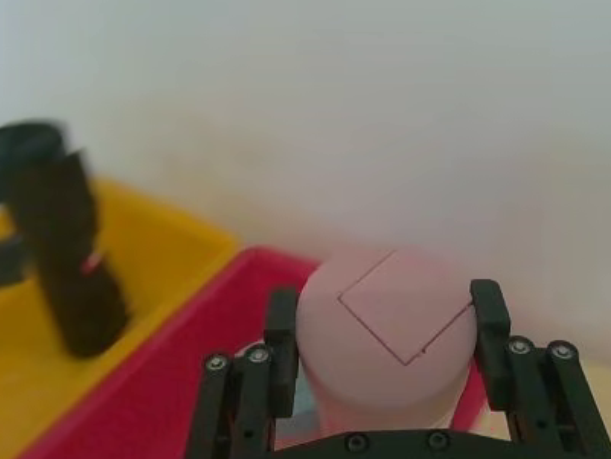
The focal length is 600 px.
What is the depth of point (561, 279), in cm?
36.9
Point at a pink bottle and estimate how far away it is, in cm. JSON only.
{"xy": [384, 322], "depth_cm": 15.7}
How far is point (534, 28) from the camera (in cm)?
30.1
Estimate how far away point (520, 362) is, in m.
0.146
